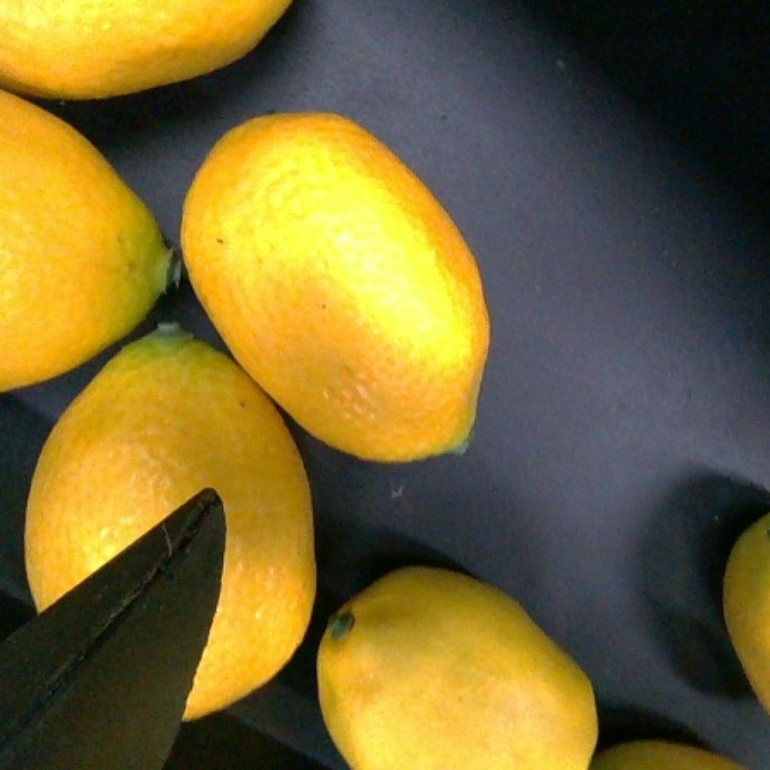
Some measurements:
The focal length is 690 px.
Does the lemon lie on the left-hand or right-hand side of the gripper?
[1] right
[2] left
2
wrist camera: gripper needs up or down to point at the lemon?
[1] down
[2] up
2
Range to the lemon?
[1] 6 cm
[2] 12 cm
2
